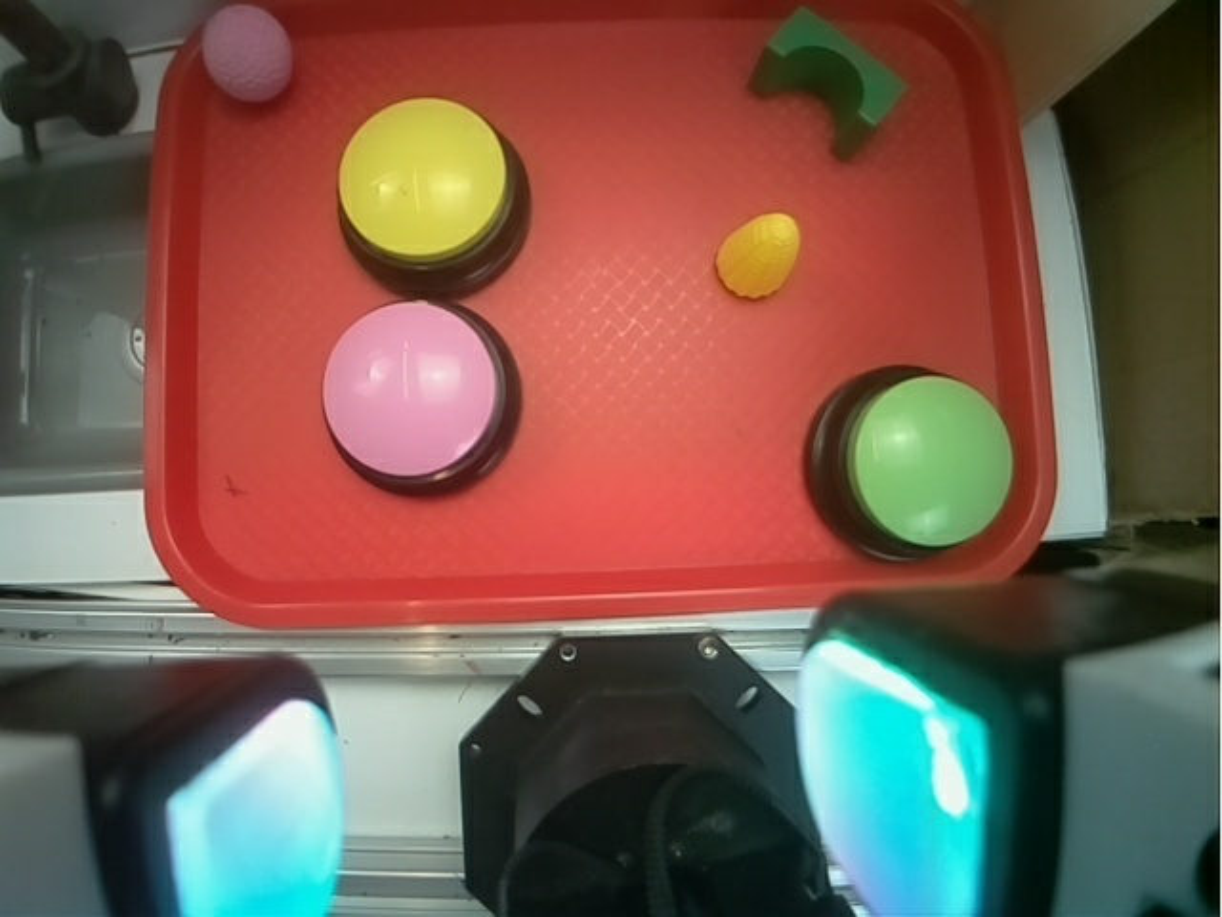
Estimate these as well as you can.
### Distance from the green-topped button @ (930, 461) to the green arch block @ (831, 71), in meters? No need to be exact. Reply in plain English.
In the real scene, the green arch block @ (831, 71) and the green-topped button @ (930, 461) are separated by 0.18 m, point to point.

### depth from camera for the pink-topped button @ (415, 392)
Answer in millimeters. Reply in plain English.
The distance between the lens and the pink-topped button @ (415, 392) is 252 mm.

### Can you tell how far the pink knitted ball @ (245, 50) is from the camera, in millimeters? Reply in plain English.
Relative to the camera, the pink knitted ball @ (245, 50) sits at a depth of 267 mm.

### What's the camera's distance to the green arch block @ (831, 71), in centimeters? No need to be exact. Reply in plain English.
Measured from the camera, the green arch block @ (831, 71) is 28 cm away.

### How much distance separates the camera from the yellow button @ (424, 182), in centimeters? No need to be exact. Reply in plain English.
Looking through the camera, the yellow button @ (424, 182) is about 26 cm away.

